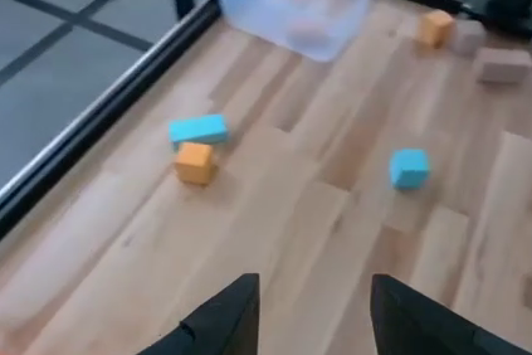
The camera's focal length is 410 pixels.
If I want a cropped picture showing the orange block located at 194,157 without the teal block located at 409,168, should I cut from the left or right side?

right

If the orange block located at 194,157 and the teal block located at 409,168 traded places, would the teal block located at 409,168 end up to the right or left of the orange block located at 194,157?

left

